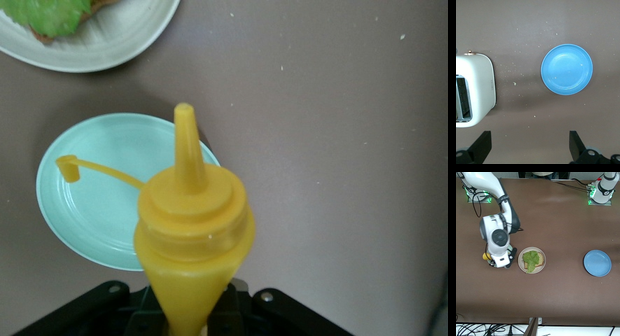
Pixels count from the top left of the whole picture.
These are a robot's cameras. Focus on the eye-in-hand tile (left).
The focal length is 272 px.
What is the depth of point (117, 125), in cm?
26.3
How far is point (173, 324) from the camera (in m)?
0.09
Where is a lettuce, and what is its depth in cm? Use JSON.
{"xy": [48, 14], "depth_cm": 20.9}
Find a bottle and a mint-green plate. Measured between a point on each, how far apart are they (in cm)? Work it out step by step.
Bottle: at (192, 216), depth ≈ 8.6 cm
Mint-green plate: at (91, 209), depth ≈ 31.2 cm
Gap in the image plane ≈ 14.9 cm
Depth gap = 31.2 − 8.6 = 22.6 cm
Distance = √(gap in the image plane² + depth gap²) = √(14.9² + 22.6²) = 27.1 cm
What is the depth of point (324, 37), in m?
0.26
